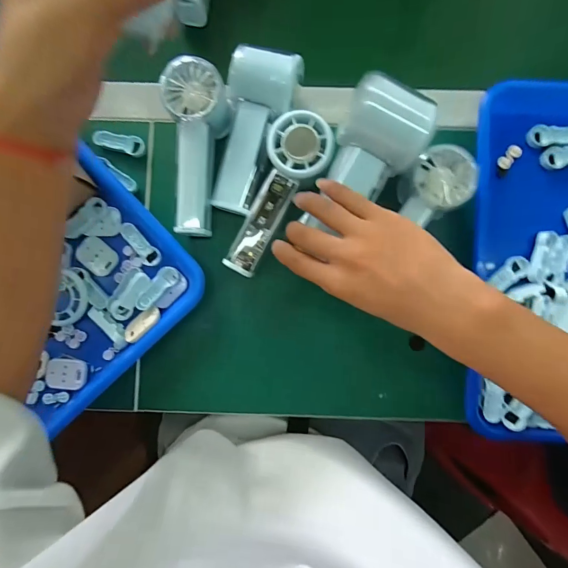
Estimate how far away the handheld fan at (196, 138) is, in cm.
33.1
